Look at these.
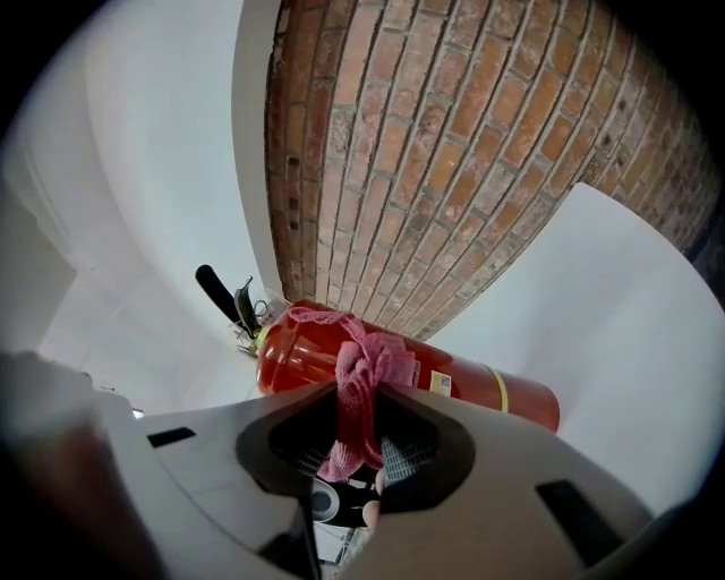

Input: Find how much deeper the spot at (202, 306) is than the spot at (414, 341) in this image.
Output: The depth of the spot at (202, 306) exceeds that of the spot at (414, 341) by 90.1 centimeters.
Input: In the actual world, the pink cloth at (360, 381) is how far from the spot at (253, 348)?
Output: distance from the pink cloth at (360, 381) to the spot at (253, 348) is roughly 14.7 centimeters
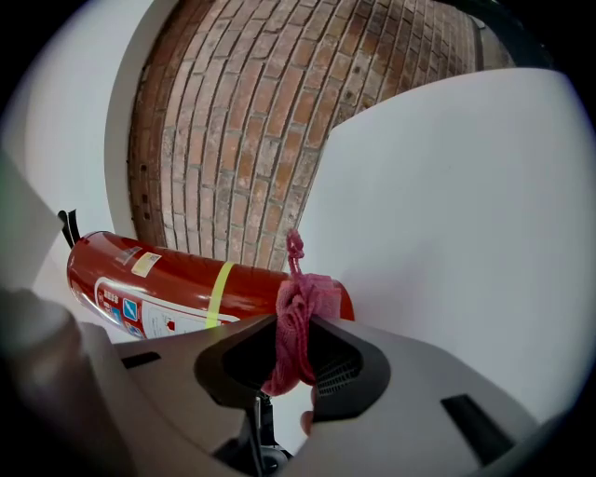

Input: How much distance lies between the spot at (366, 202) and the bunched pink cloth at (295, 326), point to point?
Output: Taking depth into account, the spot at (366, 202) and the bunched pink cloth at (295, 326) are 16.3 centimeters apart.
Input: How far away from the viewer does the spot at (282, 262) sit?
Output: The z-distance from the camera to the spot at (282, 262) is 58.8 centimeters.
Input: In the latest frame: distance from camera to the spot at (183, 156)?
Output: The distance from the camera to the spot at (183, 156) is 33.9 centimeters.
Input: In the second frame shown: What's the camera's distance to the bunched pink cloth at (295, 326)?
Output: The bunched pink cloth at (295, 326) lies at roughly 9.3 centimeters from the camera.
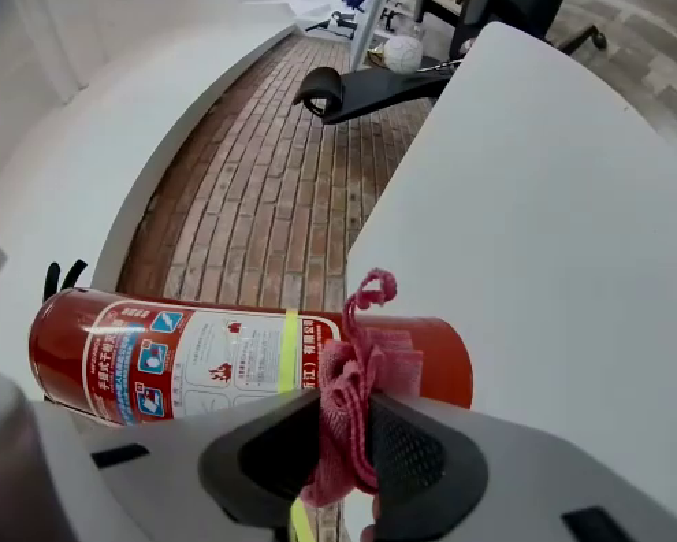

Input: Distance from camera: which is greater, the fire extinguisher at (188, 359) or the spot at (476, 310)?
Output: Comparing the fire extinguisher at (188, 359) with the spot at (476, 310), the object at greater depth is the spot at (476, 310).
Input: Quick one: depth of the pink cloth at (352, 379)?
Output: From where the picture was taken, the pink cloth at (352, 379) is about 9.3 centimeters away.
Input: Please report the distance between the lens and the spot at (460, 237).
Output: The spot at (460, 237) is at a depth of 18.1 centimeters.
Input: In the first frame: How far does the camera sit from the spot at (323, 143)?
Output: From where the picture was taken, the spot at (323, 143) is about 30.9 centimeters away.
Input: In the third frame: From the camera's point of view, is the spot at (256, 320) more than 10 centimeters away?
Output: yes
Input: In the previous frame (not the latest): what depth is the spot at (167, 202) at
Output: Looking through the camera, the spot at (167, 202) is about 40.8 centimeters away.
